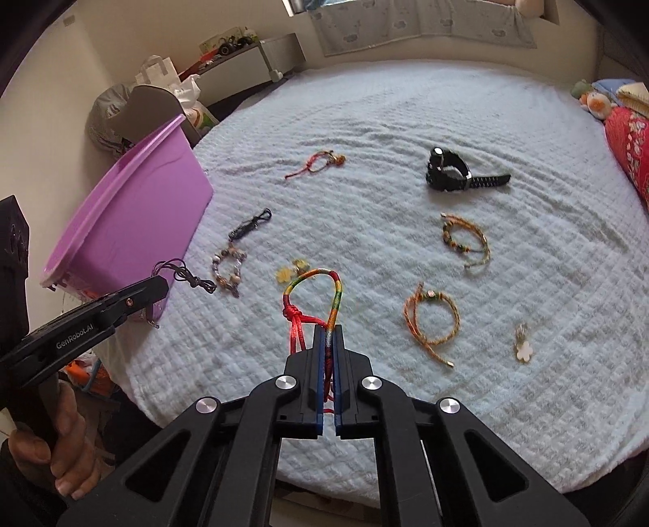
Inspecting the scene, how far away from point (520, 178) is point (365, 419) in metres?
0.408

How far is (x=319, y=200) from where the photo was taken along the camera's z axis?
13.77 inches

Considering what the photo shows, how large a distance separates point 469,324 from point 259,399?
20.5cm

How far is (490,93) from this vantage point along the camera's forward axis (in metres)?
0.469

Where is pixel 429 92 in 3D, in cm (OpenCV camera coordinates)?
(29.1, -51.9, 51.4)

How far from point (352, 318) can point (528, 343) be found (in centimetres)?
18.1

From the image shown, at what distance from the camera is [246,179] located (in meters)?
0.456

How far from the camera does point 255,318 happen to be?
0.888 feet

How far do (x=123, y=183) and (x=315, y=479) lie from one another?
39.8cm

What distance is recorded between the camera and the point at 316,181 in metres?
0.379

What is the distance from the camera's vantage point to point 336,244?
296 millimetres

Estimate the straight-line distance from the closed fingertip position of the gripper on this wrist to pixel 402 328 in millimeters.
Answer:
116

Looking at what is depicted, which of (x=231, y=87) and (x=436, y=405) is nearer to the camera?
(x=436, y=405)

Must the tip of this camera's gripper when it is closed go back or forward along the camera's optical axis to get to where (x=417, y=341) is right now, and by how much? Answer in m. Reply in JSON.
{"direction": "forward", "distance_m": 0.082}

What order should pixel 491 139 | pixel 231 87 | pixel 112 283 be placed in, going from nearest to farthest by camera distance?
pixel 112 283
pixel 491 139
pixel 231 87

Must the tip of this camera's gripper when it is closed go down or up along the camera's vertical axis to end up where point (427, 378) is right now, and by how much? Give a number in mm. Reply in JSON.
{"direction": "down", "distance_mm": 51}

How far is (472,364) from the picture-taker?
0.184 metres

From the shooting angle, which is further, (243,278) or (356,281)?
(243,278)

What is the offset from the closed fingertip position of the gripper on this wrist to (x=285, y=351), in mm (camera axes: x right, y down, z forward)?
(-42, 38, 111)

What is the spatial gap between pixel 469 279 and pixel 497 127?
409mm

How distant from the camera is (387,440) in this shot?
5.5 centimetres

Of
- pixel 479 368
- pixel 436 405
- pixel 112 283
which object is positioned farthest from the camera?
pixel 112 283

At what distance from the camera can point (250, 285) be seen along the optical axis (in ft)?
0.979

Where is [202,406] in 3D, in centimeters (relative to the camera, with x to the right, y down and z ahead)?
(-3.9, 4.1, 6.5)

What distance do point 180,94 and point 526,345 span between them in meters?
1.228

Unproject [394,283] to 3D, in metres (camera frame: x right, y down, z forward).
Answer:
(0.070, 0.007, 0.248)

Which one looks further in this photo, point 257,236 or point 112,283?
point 257,236
